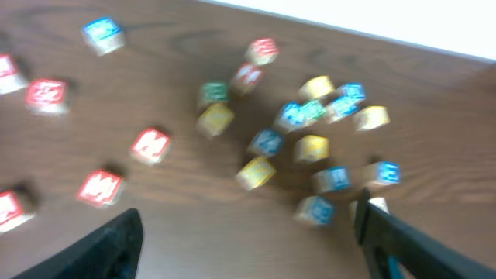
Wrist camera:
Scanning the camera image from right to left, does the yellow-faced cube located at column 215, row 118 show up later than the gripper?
yes
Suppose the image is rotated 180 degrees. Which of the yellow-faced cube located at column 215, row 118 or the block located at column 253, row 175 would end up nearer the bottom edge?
the yellow-faced cube
